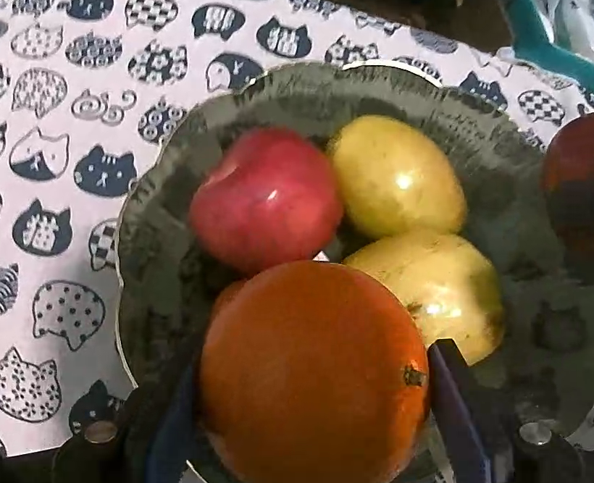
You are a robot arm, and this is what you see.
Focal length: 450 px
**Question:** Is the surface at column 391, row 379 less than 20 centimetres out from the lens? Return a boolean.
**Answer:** True

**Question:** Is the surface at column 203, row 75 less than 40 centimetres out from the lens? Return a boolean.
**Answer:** True

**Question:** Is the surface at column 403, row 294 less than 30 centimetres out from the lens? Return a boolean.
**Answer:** True

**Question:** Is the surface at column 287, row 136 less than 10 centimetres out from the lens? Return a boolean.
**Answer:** False

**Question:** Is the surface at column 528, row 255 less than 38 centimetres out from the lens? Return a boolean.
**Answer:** True

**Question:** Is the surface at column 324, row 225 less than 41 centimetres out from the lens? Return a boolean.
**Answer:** True

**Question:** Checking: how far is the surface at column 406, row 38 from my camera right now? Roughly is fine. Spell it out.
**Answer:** Thirty centimetres

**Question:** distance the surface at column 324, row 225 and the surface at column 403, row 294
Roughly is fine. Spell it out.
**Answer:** Five centimetres

